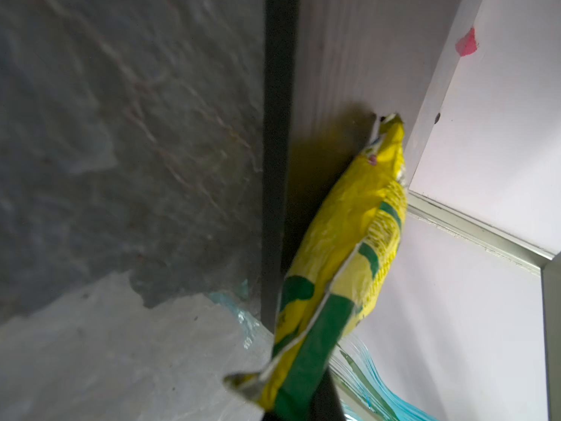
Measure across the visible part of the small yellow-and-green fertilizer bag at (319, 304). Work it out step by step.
Actual span ≈ 11.4 cm
Opposite edges: (262, 408), (403, 156)
Span in pixels = √((403 - 262)² + (408 - 156)²) = 289 px
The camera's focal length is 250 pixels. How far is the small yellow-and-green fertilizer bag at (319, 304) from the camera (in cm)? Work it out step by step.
Depth = focal length × actual span / span in pixels = 250 × 11.4 / 289 = 9.9 cm
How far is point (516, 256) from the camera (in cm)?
48.1
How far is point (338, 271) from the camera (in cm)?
8.5
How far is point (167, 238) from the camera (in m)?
0.07
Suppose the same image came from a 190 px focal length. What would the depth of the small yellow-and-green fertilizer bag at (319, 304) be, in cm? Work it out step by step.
Depth = focal length × actual span / span in pixels = 190 × 11.4 / 289 = 7.5 cm
